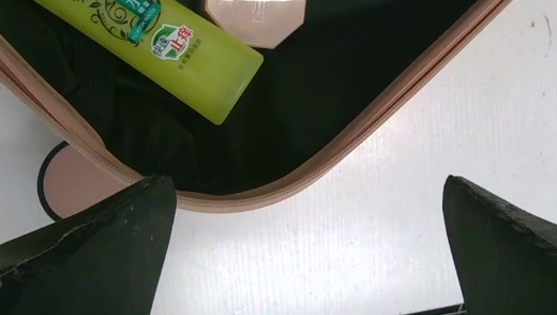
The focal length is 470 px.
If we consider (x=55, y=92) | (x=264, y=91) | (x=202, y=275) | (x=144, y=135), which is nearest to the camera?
(x=55, y=92)

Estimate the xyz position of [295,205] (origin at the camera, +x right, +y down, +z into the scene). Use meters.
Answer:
(0.013, 0.035, 0.351)

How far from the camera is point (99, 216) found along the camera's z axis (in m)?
0.11

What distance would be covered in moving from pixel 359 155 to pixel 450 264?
12.3 centimetres

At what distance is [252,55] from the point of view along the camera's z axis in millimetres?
273

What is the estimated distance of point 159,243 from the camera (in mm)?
140

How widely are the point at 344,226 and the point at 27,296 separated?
29.9 cm

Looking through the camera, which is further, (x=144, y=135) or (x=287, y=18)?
(x=287, y=18)

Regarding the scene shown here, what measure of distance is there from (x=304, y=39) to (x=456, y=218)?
204 millimetres

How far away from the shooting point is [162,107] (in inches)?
10.76

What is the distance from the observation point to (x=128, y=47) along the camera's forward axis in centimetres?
25.9

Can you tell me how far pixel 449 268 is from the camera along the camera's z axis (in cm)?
38.3

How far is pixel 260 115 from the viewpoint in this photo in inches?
11.30

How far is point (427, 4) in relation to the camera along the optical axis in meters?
0.30

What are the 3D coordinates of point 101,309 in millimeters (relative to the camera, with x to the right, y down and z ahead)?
(-38, 32, 104)

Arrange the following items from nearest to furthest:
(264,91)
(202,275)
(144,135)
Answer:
(144,135), (264,91), (202,275)

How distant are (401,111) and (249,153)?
14.7 centimetres

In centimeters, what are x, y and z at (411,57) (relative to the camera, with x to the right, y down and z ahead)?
(8.4, -6.3, 28.3)

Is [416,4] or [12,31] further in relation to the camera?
[416,4]

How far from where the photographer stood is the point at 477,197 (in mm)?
118

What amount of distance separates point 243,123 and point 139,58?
0.229 feet

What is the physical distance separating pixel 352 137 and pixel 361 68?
0.08m

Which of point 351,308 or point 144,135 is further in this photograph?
point 351,308
